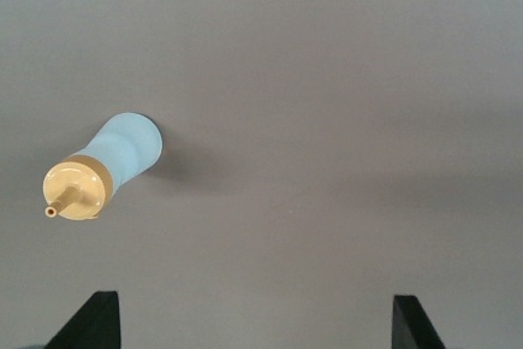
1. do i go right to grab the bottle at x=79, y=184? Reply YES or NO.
NO
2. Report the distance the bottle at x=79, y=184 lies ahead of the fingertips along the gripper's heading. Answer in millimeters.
222 mm
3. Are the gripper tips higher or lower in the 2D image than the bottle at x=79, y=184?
lower
